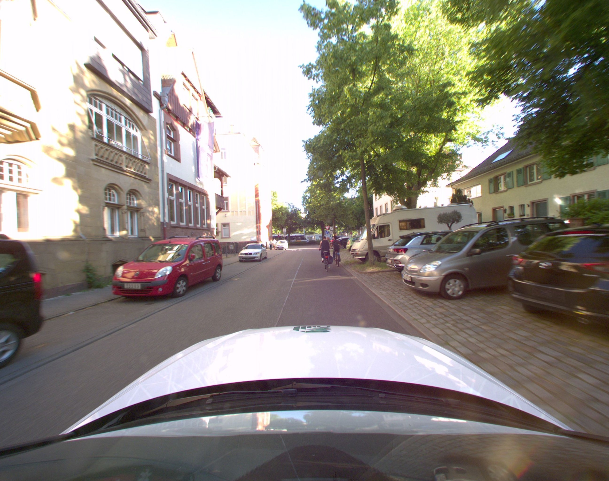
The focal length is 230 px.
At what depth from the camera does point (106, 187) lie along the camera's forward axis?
8.86 meters

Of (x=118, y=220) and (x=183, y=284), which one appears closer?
(x=183, y=284)

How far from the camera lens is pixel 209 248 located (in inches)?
354

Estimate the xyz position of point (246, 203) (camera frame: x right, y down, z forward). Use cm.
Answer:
(-951, -536, 3490)

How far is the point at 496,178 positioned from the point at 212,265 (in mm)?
23763

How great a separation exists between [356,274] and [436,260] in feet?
15.1

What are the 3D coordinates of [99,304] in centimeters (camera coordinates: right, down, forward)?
(-571, 178, 623)

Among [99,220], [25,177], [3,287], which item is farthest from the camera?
[99,220]

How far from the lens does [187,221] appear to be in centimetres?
1455

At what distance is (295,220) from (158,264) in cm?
4890

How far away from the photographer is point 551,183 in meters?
15.4

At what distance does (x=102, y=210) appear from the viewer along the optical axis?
336 inches

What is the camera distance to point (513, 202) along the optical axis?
59.8 ft

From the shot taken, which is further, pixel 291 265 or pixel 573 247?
pixel 291 265

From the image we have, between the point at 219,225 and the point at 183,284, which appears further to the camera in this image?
the point at 219,225

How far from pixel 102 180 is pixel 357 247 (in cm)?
1146

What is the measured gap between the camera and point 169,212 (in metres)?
12.7

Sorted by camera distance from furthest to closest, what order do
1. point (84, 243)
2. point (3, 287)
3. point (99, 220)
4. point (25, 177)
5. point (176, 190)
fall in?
point (176, 190) → point (99, 220) → point (84, 243) → point (25, 177) → point (3, 287)

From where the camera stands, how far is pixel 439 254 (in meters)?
5.53

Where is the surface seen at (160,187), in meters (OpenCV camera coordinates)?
(-7.75, -2.65, 11.90)

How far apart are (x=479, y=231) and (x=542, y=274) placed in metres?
2.15

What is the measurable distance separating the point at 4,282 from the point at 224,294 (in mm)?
4452

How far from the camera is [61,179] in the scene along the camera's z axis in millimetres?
6985
